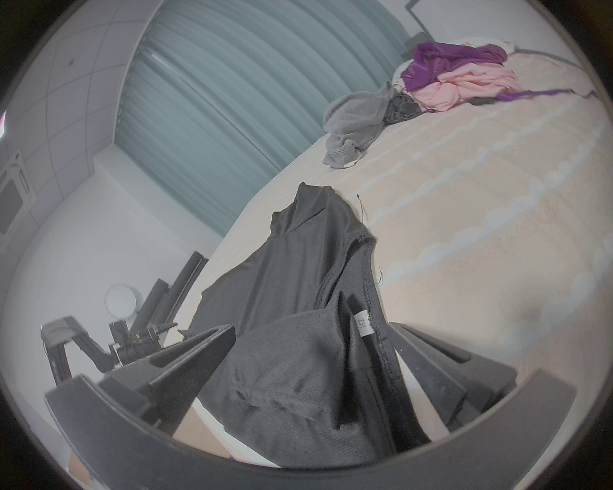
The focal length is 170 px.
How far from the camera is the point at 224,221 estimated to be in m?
2.349

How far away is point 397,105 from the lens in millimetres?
296

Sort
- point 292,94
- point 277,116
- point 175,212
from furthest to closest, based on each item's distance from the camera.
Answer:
1. point 175,212
2. point 277,116
3. point 292,94

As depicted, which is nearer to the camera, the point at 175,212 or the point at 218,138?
the point at 218,138

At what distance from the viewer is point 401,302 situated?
10.6cm

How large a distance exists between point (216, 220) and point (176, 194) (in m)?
0.754

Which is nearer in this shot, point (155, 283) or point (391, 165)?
point (391, 165)

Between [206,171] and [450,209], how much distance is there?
7.517ft

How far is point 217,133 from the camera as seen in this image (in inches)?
55.02

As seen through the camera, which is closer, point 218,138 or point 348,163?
point 348,163

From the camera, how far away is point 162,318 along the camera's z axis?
153.5 cm

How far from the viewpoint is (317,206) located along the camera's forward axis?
28.0cm

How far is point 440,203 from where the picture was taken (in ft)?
0.411

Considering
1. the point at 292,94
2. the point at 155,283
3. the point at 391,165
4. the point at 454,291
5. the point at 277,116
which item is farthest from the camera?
the point at 155,283

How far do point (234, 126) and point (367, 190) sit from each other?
174.9cm

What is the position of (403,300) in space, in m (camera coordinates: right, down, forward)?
(0.071, 0.041, 0.106)

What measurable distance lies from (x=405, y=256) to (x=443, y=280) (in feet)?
0.127

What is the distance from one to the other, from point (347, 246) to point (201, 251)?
8.833 ft

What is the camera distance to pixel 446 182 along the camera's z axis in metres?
0.130

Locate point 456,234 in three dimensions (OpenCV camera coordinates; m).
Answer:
(0.117, -0.008, 0.100)

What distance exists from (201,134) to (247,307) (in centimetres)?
203.3

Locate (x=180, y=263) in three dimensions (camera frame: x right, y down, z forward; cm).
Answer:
(-182.6, 26.9, 204.0)

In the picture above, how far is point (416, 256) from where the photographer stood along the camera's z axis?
0.387 feet
